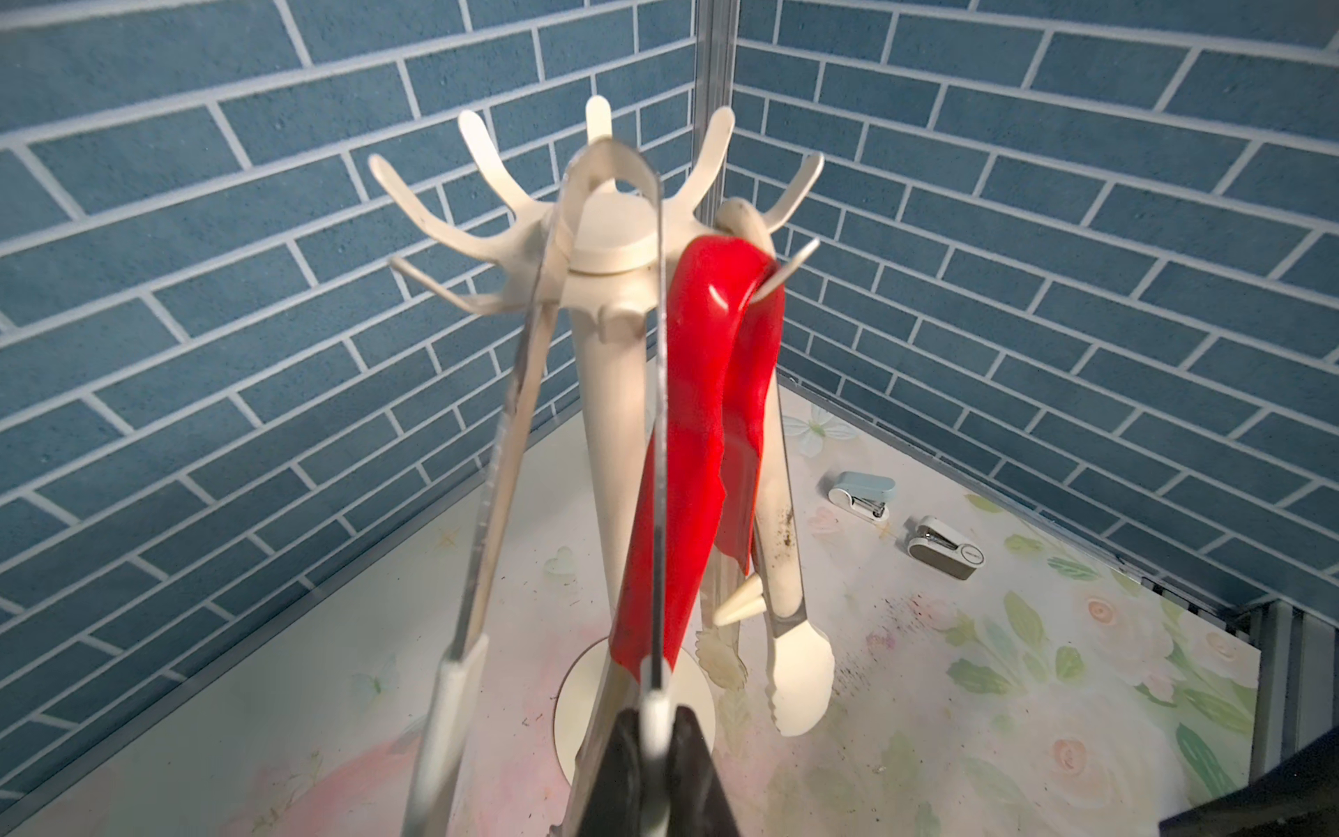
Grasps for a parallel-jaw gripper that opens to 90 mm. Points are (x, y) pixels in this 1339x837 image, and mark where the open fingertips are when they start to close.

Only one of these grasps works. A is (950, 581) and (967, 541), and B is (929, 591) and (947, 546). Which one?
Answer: A

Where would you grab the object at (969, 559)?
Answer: [[902, 534], [981, 569]]

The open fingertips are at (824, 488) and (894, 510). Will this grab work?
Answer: Yes

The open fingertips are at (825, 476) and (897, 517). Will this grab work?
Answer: Yes

